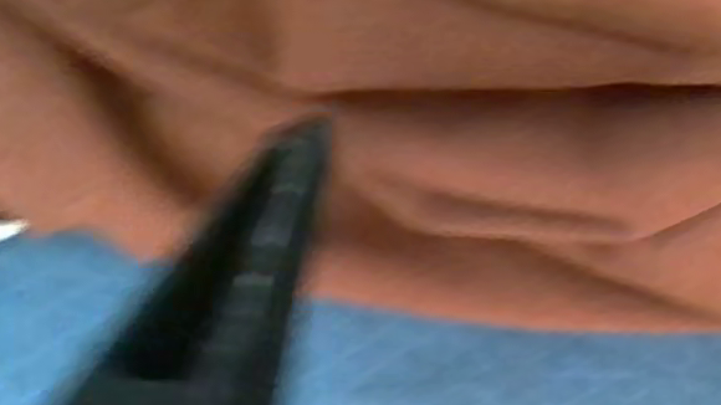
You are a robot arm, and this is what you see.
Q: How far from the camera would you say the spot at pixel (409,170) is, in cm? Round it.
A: 17 cm
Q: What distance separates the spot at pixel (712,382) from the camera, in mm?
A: 204 mm
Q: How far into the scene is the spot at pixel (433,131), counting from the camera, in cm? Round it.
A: 17 cm
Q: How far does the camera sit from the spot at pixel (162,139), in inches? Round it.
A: 7 in
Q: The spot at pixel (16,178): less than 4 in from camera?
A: no
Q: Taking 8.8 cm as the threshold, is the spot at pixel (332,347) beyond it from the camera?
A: yes
